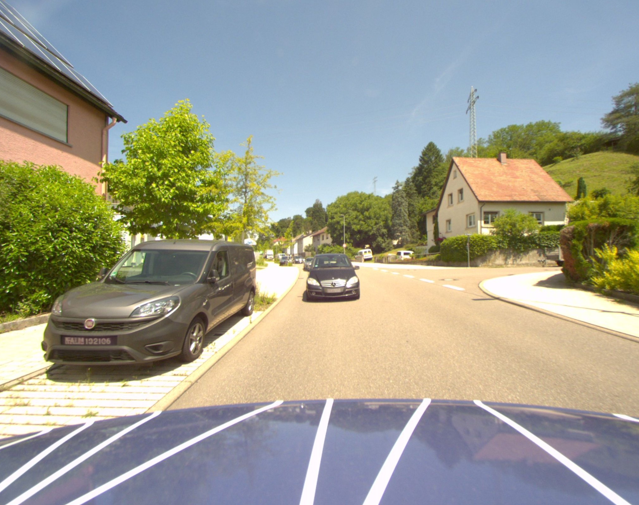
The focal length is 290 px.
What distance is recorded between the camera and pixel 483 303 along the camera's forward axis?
8.60 metres

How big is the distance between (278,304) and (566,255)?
1017 cm

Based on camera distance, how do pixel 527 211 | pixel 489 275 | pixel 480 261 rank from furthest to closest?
pixel 527 211, pixel 480 261, pixel 489 275

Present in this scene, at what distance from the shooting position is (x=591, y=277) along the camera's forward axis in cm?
918

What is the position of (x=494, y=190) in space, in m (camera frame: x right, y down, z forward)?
(16.23, -5.76, 26.05)

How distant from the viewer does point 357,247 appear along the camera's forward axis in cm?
6090

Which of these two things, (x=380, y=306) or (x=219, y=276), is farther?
(x=380, y=306)

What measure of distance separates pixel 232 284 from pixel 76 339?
9.07 ft

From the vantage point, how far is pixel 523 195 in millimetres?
25655

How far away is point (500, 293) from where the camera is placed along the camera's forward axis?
32.9 ft

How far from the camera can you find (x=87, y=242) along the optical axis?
21.8 feet

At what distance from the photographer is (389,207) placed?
5883cm

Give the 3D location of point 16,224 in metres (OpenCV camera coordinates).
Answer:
(-5.95, -0.55, 5.90)

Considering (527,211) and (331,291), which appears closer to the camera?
(331,291)

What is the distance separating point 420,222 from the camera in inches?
2150

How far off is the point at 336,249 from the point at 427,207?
19099 millimetres

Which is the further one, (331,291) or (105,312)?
(331,291)

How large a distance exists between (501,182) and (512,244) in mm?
7481

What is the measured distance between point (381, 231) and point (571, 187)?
29346 millimetres

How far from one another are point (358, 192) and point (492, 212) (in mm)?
35148

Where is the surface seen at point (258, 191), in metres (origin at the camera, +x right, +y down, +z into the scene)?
(-1.78, -1.78, 8.53)

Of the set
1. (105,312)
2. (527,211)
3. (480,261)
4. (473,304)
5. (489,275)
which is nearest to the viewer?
(105,312)

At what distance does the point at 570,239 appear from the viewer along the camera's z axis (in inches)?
381
